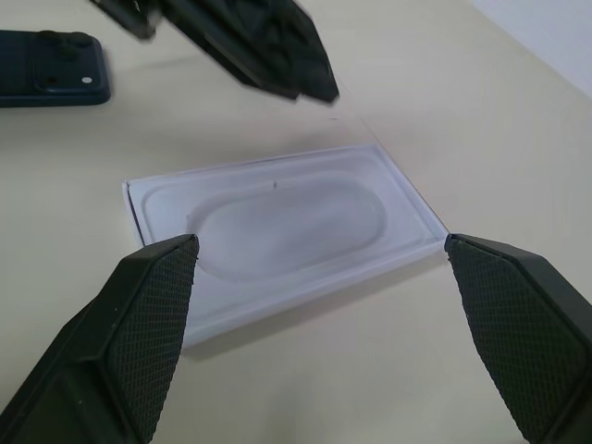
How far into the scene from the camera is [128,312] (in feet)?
0.202

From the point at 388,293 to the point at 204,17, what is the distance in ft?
0.509

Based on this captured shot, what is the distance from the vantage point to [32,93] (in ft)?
0.765

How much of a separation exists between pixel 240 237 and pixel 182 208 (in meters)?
0.036

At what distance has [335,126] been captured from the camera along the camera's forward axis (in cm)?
28.2

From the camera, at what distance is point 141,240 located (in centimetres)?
18.6

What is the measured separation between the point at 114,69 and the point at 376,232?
23.2cm

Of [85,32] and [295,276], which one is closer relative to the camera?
[295,276]

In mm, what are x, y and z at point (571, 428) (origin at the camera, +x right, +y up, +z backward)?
(47, -35, -60)

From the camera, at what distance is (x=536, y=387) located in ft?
0.213

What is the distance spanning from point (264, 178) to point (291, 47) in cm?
9.5

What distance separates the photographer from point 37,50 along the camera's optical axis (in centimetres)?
25.5

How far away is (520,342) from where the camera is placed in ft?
0.228

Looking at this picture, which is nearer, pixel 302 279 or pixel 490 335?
pixel 490 335

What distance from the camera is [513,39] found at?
0.494 meters

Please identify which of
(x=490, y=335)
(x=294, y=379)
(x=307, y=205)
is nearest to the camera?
(x=490, y=335)

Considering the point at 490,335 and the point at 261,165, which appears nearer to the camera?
the point at 490,335

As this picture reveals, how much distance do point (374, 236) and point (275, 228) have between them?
0.061 meters

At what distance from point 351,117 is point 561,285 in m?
0.247

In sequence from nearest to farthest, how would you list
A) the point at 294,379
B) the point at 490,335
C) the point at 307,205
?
the point at 490,335 → the point at 294,379 → the point at 307,205

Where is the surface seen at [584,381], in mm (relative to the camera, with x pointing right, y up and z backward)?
(45, -25, -56)

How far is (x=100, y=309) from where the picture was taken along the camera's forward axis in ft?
0.202

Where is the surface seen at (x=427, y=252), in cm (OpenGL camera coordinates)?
(8.3, -1.9, -22.1)
